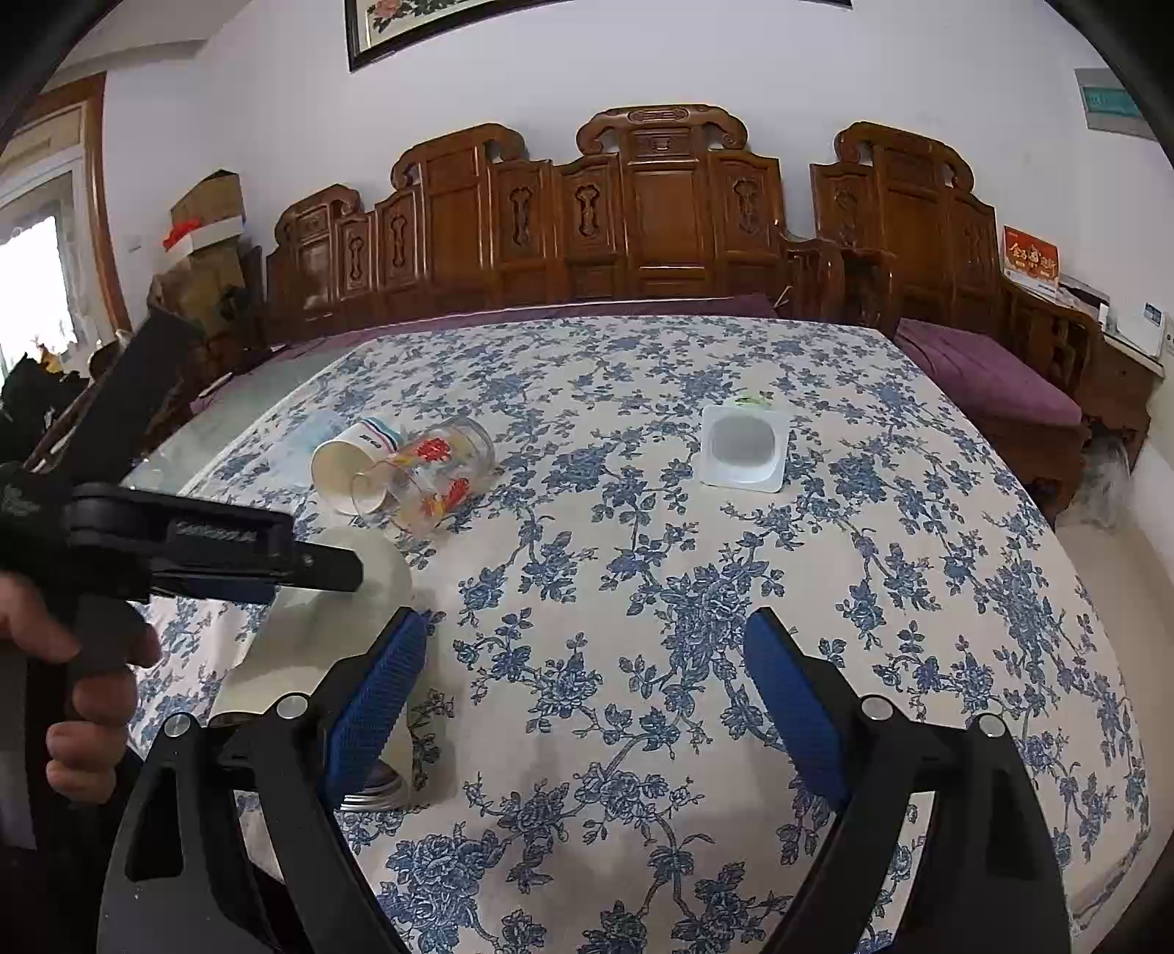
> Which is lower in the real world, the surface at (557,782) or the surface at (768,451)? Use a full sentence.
Of the surface at (557,782) and the surface at (768,451), the surface at (557,782) is lower.
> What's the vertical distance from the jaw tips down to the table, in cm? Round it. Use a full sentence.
The fingertips are 9 cm off the table.
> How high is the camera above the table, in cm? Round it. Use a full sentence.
The camera is 20 cm above the table.
